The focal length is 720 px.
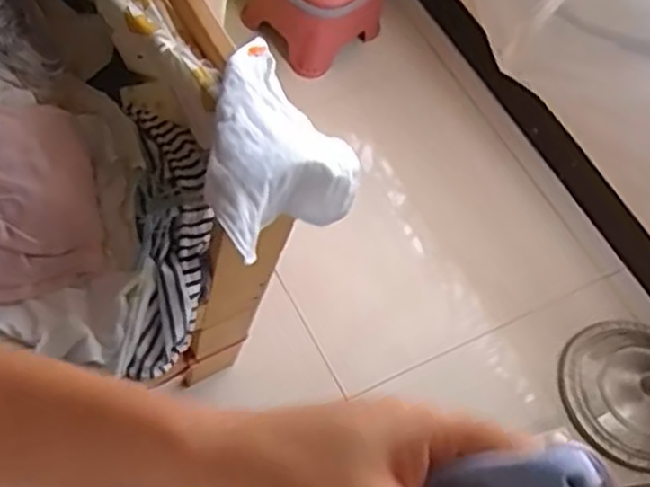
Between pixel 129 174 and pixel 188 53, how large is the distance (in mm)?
167

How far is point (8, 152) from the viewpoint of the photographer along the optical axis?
786 millimetres

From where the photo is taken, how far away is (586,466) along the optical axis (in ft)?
0.848

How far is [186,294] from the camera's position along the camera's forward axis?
784 mm

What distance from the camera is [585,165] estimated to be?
1626mm

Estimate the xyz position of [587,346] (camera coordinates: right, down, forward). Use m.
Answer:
(0.483, 0.198, 1.531)

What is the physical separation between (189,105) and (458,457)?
536 mm

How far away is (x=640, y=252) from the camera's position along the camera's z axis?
1.605 metres

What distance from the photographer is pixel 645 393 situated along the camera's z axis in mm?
1454

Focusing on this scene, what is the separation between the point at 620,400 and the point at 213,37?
1069mm

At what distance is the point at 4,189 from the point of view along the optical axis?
76.5 cm

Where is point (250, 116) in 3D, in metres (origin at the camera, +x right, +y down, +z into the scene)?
(-0.076, -0.121, 0.678)

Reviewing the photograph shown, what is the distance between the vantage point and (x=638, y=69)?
133.5 centimetres

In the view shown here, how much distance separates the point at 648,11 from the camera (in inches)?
50.18

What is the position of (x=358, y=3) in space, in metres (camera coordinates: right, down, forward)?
(0.055, -0.524, 1.600)
